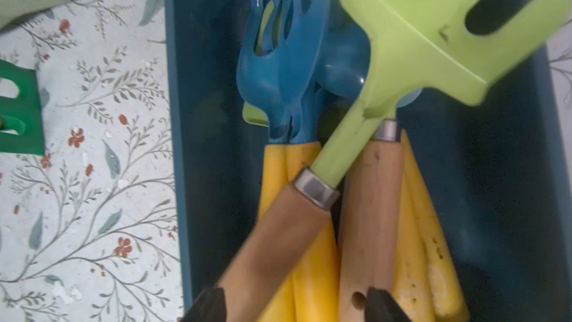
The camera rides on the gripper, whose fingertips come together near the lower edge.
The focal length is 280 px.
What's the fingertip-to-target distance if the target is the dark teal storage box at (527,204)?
0.109 m
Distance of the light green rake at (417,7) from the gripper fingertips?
0.106 m
